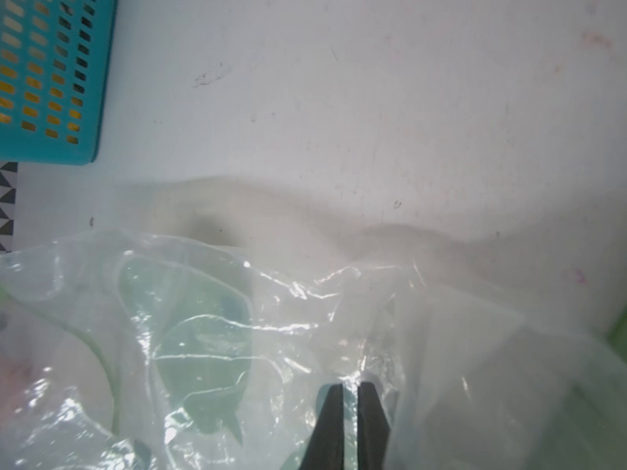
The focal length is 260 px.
the spot at pixel (237, 67)/the spot at pixel (502, 193) closer to camera: The spot at pixel (502, 193).
the spot at pixel (263, 404)/the spot at pixel (119, 118) closer to camera: The spot at pixel (263, 404).
the spot at pixel (623, 120)/the spot at pixel (378, 110) closer to camera: The spot at pixel (623, 120).
lens-to-spot at pixel (468, 125) distance: 8.8cm.
Distance (the spot at pixel (237, 67), the spot at pixel (378, 110)): 10.0cm.
